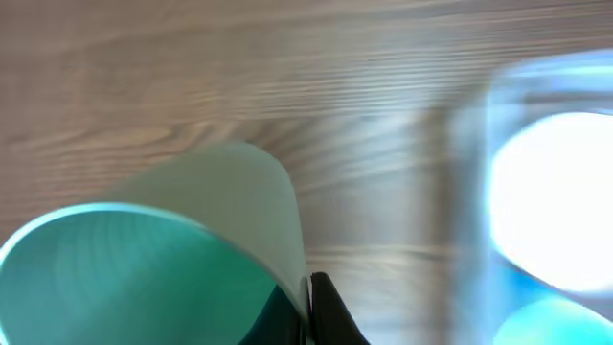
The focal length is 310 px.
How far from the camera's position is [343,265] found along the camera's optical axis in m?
0.29

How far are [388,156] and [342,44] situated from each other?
109mm

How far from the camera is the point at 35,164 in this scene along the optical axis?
306mm

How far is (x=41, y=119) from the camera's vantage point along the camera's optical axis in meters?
0.30

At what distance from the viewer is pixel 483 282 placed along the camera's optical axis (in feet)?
0.93

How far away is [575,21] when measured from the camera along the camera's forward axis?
26.2cm

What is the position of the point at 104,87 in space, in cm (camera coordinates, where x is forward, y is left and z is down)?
(29.6, 19.5, -8.2)

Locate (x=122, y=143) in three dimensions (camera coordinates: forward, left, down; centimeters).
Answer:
(29.8, 17.9, -2.9)

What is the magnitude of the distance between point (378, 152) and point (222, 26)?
0.18 m

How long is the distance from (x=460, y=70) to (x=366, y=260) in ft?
0.62

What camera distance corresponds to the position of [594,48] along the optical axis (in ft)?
0.86

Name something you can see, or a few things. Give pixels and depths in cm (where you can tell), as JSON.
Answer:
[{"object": "teal cup", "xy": [145, 268], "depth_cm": 12.0}, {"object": "container", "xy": [471, 144], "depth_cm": 27.6}, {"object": "white bowl", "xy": [556, 202]}]

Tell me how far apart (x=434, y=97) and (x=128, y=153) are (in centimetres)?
29.0

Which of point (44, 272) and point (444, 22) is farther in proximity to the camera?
point (444, 22)

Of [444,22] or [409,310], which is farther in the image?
[409,310]

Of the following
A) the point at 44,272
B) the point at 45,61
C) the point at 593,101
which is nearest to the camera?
the point at 44,272

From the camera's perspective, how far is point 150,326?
11.3cm

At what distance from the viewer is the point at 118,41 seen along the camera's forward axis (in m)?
0.29
